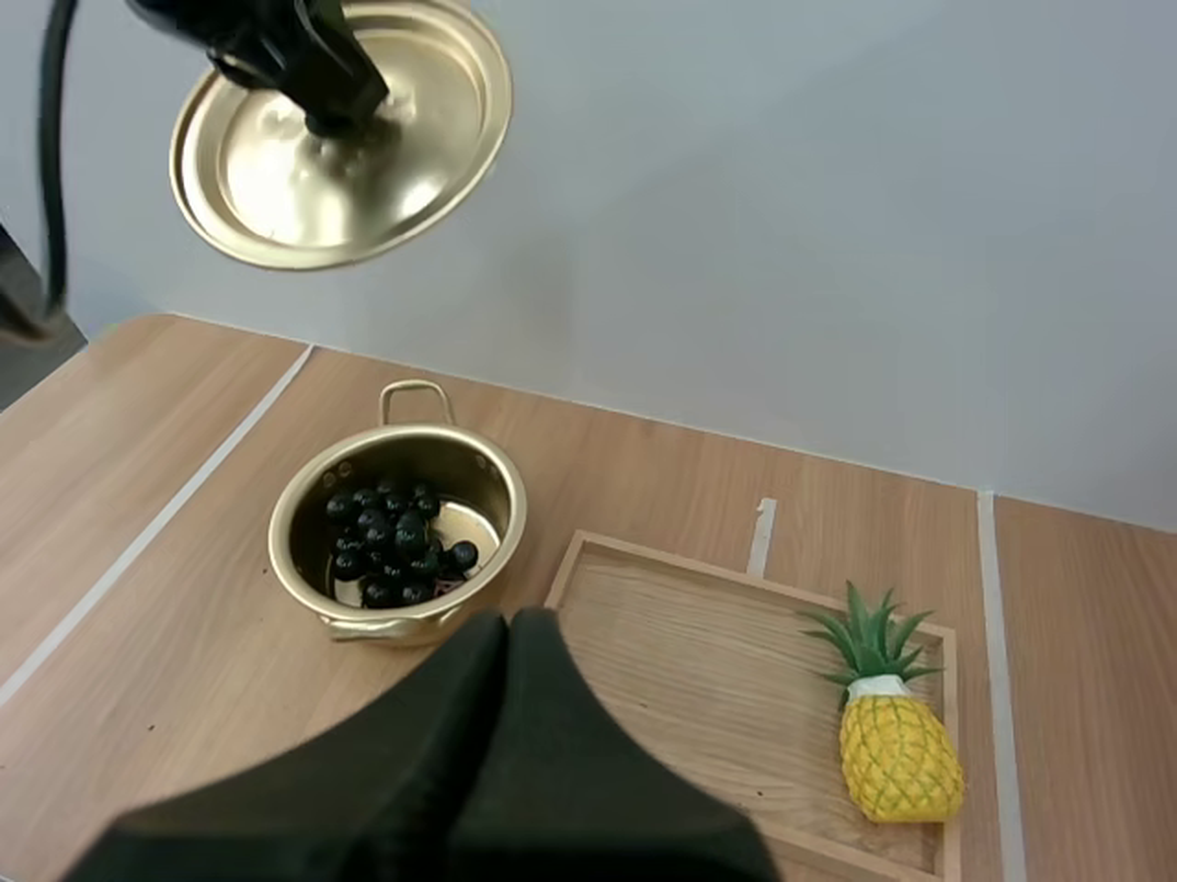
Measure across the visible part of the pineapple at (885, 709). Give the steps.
Real span ≈ 12.4 cm
Endpoints: (861, 597), (909, 820)
Span in the image = sqrt((909 - 861)^2 + (820 - 597)^2) = 228 px
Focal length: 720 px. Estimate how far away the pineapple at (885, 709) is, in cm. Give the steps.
Distance = focal length * real span / span in the image = 720 * 12.4 / 228 = 39.2 cm
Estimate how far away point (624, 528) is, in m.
0.544
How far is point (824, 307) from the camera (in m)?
0.493
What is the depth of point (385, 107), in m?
0.339
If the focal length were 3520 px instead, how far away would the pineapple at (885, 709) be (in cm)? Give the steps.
Distance = focal length * real span / span in the image = 3520 * 12.4 / 228 = 191.4 cm
